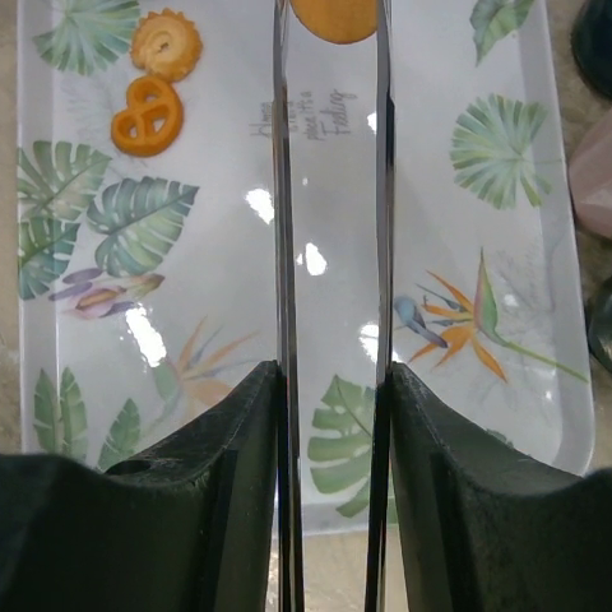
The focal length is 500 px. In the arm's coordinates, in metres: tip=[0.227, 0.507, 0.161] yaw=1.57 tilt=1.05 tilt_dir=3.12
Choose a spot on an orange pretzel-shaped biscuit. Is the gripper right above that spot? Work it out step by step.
Orange pretzel-shaped biscuit: at (153, 101)
Spot straight below the gripper: (328, 388)
Gap right in the image ≈ -0.101 m
Gap up in the image ≈ 0.161 m
Image right, in the arm's axes = (cos(yaw), sin(yaw)) = (cos(1.57), sin(1.57)) = (0.001, 1.000)
Image up, in the arm's axes = (-sin(yaw), cos(yaw)) = (-1.000, 0.001)
Move = gap right × image right + gap up × image up = -0.101 × (0.001, 1.000) + 0.161 × (-1.000, 0.001) = (-0.161, -0.101) m
Target = tip + move = (0.227, 0.507) + (-0.161, -0.101) = (0.066, 0.406) m
Length of the move = √((-0.161)² + (-0.101)²) = 0.190 m
Lined up (within 0.02 m)? 0.190 ≥ 0.02, so no
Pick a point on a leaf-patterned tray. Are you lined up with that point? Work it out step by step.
Leaf-patterned tray: at (147, 254)
Spot straight below the gripper: (328, 388)
Gap right in the image ≈ -0.103 m
Gap up in the image ≈ 0.075 m
Image right, in the arm's axes = (cos(yaw), sin(yaw)) = (cos(1.57), sin(1.57)) = (0.001, 1.000)
Image up, in the arm's axes = (-sin(yaw), cos(yaw)) = (-1.000, 0.001)
Move = gap right × image right + gap up × image up = -0.103 × (0.001, 1.000) + 0.075 × (-1.000, 0.001) = (-0.075, -0.103) m
Target = tip + move = (0.227, 0.507) + (-0.075, -0.103) = (0.152, 0.404) m
Length of the move = √((-0.075)² + (-0.103)²) = 0.127 m
Lined up (within 0.02 m)? 0.127 ≥ 0.02, so no
